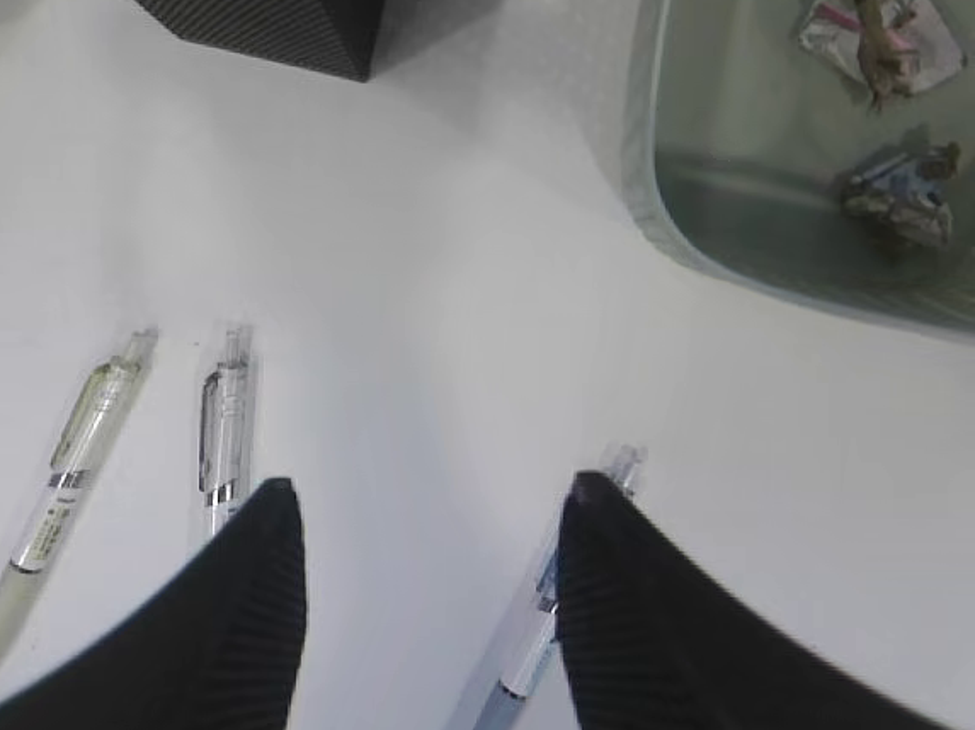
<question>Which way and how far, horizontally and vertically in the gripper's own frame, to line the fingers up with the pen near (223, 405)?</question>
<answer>It's 0.070 m to the left and 0.079 m down.</answer>
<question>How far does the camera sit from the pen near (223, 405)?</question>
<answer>Roughly 0.302 m.</answer>
